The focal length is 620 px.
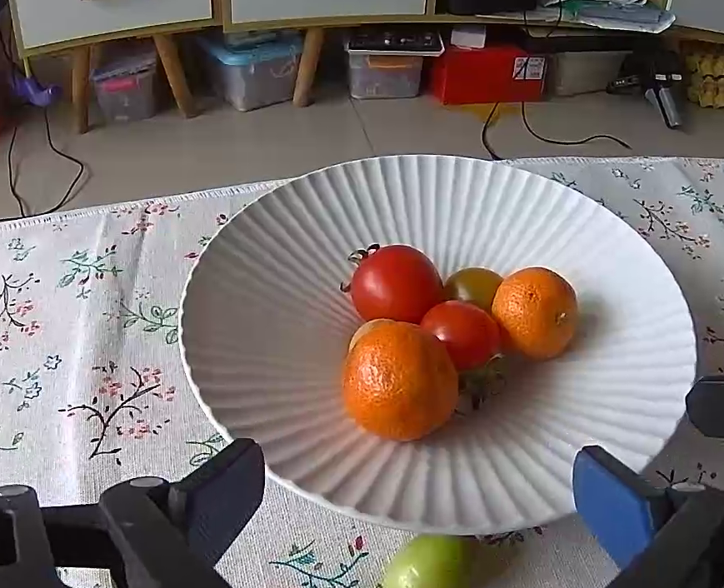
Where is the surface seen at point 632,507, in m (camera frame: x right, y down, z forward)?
(0.052, 0.041, 0.106)

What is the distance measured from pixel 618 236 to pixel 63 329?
27.0cm

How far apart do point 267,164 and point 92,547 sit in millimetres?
981

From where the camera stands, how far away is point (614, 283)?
0.261 metres

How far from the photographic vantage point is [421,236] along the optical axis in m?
0.302

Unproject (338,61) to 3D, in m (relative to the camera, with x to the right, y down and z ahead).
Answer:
(-0.053, -0.470, 1.197)

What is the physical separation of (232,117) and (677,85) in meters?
0.939

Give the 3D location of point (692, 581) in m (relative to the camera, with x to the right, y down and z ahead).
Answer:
(0.041, 0.037, 0.065)

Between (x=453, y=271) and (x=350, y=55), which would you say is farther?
(x=350, y=55)

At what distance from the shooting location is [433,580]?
0.580 ft

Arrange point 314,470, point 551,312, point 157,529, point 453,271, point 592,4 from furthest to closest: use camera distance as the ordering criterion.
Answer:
point 592,4
point 453,271
point 551,312
point 314,470
point 157,529

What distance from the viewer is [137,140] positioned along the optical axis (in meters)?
1.074

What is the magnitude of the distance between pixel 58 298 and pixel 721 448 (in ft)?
1.076

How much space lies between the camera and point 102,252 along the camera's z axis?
12.60 inches

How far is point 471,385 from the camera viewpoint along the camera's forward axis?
9.12 inches

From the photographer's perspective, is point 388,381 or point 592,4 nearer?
point 388,381

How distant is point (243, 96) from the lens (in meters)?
1.138

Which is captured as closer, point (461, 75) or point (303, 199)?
point (303, 199)

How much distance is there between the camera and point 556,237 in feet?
0.947

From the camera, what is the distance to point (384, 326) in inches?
8.32

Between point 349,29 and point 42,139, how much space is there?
0.632 meters

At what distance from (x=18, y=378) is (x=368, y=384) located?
174mm

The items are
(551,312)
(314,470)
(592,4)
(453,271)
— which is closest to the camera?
(314,470)
